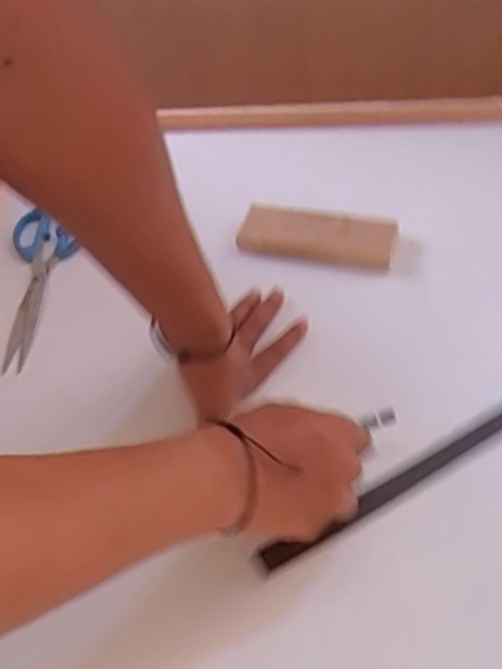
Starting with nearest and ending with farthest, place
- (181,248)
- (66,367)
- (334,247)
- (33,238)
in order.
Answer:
(181,248) < (334,247) < (33,238) < (66,367)

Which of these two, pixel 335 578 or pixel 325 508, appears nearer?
pixel 325 508

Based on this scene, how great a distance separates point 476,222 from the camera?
0.712m

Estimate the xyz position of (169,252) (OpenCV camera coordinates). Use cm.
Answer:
(-4.8, -4.9, 39.0)

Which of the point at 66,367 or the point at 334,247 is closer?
the point at 334,247

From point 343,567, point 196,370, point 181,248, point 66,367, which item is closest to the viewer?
point 181,248

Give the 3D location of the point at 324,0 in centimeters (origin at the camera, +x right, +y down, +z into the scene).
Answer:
(10.8, -49.4, 94.5)

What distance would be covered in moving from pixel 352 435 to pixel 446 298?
1.183 feet

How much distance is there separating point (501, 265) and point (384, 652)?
0.400m

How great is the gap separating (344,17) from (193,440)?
804 millimetres

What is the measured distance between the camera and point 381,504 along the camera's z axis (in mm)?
521

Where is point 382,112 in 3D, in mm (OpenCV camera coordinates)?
(153, -260, 750)

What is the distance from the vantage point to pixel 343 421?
1.351 ft

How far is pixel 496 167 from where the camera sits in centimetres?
70.9

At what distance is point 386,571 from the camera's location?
0.556m

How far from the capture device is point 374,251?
597mm

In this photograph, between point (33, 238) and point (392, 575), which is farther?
point (33, 238)

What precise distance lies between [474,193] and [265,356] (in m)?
0.350

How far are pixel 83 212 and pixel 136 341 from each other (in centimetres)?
48.3

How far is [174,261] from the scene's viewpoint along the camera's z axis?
1.299 feet

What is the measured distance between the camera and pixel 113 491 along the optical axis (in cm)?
30.5

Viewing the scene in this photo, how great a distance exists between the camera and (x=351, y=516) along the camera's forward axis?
1.454 feet

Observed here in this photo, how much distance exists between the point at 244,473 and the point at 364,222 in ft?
1.054
